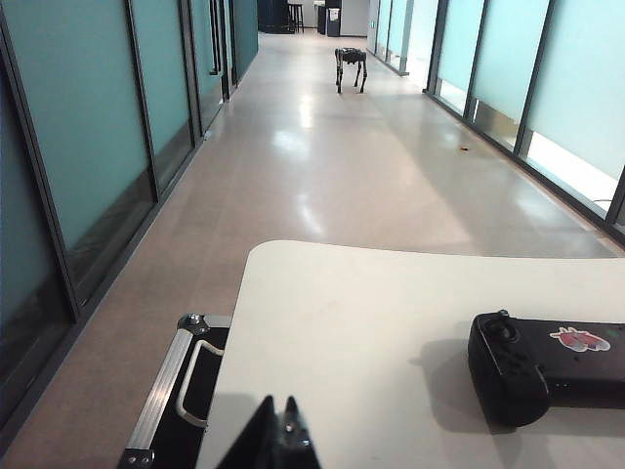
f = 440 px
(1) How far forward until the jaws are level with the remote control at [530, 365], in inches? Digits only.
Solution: 8.0
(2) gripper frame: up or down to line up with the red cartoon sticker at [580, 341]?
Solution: down
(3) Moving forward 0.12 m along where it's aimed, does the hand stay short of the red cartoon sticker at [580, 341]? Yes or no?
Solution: Yes.
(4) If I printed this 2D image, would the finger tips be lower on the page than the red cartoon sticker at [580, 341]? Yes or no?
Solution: Yes.
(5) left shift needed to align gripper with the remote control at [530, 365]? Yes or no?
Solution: No.
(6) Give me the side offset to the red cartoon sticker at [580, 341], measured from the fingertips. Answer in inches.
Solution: 9.7 to the right
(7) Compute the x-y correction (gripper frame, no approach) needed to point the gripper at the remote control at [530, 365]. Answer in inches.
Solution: 7.0 to the right, then 7.5 down
